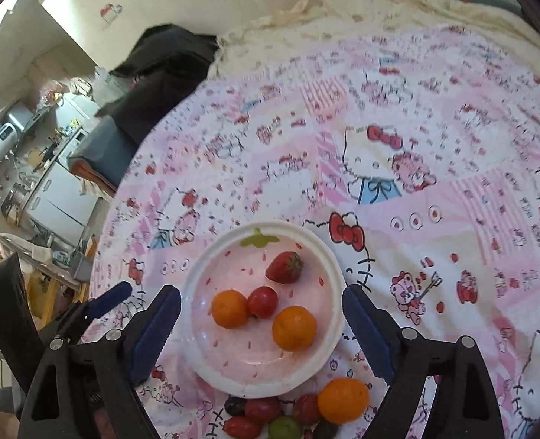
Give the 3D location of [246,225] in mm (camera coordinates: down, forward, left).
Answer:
(8, 279, 28)

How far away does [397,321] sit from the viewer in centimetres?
16.7

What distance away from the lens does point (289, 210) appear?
274 millimetres

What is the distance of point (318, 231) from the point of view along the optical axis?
9.68 inches

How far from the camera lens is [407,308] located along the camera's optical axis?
16.6 cm

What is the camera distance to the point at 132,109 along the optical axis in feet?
1.829

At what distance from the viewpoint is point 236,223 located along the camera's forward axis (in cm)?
30.3

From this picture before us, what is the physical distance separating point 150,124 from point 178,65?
18.45 inches

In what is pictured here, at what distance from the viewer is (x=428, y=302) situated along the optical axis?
157 mm

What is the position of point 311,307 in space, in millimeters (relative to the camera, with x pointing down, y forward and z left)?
(88, 218, -43)

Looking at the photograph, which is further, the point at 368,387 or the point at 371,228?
the point at 371,228

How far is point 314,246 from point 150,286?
9.78 inches

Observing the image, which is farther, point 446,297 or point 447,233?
point 447,233

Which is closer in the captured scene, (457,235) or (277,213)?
(457,235)

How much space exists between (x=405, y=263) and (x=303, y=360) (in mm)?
131

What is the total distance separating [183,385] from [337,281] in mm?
218

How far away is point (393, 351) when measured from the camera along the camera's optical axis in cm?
6.2
